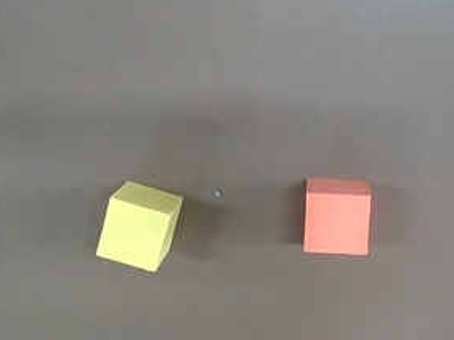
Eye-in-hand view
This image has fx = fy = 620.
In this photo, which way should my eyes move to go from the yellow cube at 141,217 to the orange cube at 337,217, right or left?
Right
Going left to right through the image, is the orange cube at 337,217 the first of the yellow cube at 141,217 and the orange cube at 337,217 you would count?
No
